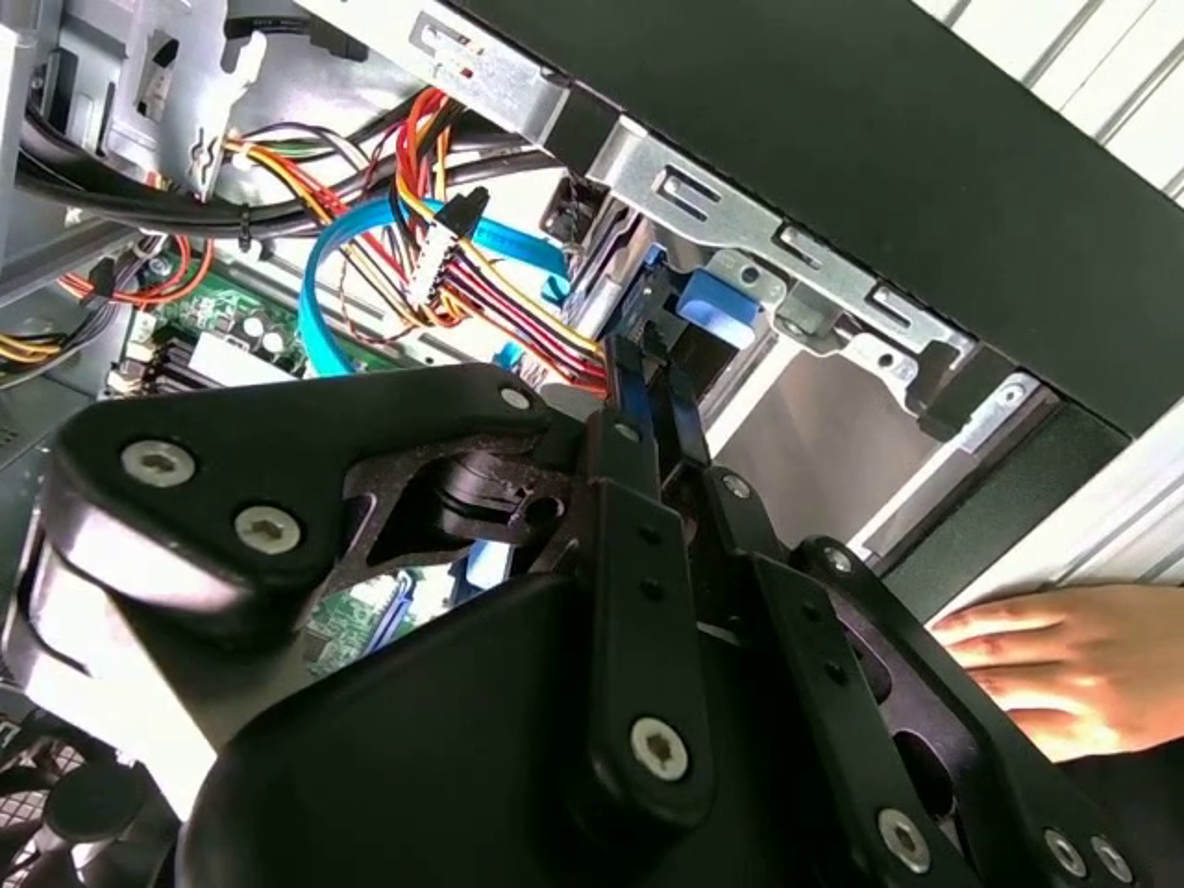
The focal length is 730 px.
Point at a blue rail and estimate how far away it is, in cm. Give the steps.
Location: (713, 306)
Edge pixels: (682, 288), (754, 328)
Size in pixels = sqrt((754 - 682)**2 + (328 - 288)**2) = 82 px
Physical size ~ 1.6 cm
Depth = focal length * physical size / size in pixels = 730 * 1.6 / 82 = 14.2 cm
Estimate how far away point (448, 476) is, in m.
0.11
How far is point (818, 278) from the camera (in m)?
0.14
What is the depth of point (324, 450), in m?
0.08
